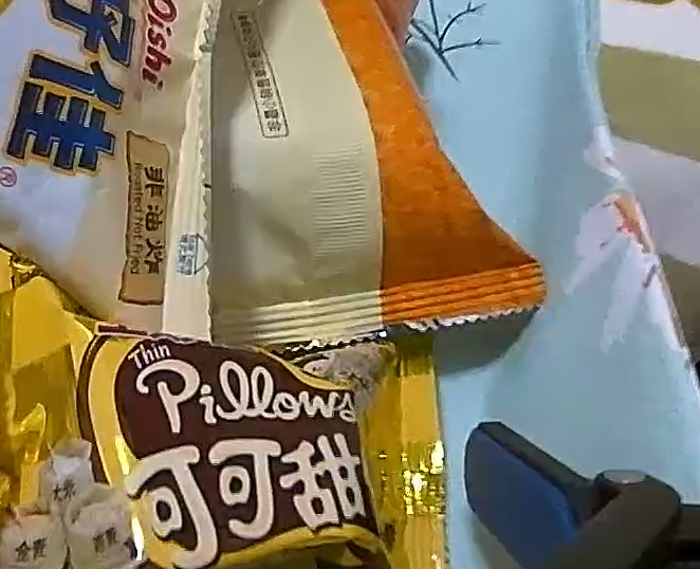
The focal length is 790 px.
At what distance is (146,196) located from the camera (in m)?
0.138

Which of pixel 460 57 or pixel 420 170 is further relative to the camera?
pixel 460 57

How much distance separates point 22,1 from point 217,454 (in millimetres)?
83

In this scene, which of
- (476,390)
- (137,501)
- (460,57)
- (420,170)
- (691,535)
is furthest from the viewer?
(460,57)

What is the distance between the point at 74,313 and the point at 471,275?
90mm

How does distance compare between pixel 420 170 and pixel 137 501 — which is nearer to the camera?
pixel 137 501

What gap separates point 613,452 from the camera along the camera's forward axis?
0.506 ft

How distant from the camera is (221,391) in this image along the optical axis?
125 mm

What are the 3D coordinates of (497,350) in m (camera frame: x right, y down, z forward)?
(0.037, 0.016, 0.192)

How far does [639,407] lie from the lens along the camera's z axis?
0.498 feet

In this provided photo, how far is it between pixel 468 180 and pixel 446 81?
41 millimetres

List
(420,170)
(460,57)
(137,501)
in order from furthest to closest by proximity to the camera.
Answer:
(460,57) → (420,170) → (137,501)

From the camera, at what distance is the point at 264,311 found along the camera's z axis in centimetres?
16.1

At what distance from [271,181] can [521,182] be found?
0.086m

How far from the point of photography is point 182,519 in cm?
11.1

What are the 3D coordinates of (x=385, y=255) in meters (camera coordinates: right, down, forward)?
(0.008, -0.006, 0.171)

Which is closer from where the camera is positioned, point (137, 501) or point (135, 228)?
point (137, 501)

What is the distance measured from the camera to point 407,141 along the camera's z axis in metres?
0.169

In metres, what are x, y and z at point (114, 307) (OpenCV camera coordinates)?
(-0.041, 0.004, 0.135)

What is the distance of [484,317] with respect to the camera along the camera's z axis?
180mm

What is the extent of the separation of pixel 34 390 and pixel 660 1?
1.815 feet

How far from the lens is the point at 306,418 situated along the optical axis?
5.12 inches

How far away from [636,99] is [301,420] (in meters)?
0.458
